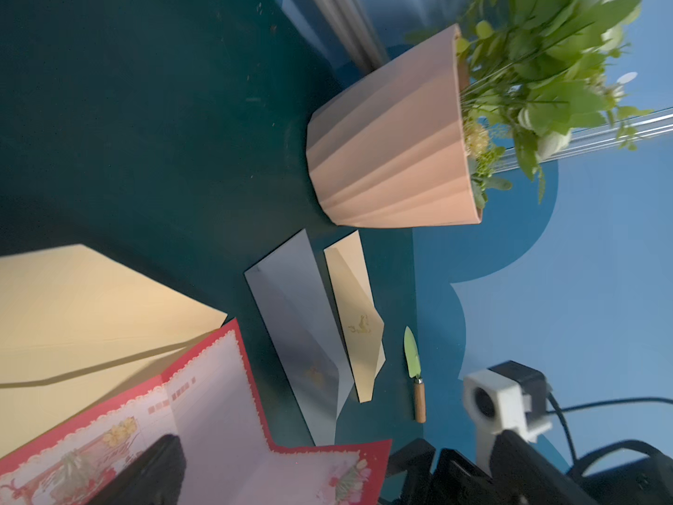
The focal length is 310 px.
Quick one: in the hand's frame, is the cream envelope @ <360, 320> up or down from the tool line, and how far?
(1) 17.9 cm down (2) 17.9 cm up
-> 1
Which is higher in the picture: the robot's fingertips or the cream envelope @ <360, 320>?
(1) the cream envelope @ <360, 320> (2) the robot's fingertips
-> 1
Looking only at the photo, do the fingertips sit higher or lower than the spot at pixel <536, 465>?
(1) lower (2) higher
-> 2
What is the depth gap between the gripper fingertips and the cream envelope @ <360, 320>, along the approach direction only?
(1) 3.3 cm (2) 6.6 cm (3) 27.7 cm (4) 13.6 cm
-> 3
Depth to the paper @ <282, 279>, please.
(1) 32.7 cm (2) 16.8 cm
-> 1
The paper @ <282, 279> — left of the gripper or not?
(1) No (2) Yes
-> 2
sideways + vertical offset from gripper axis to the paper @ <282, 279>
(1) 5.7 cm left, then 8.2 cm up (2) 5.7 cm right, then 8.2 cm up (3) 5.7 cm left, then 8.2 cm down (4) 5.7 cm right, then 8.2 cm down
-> 3
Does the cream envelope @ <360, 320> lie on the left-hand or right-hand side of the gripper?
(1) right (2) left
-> 1
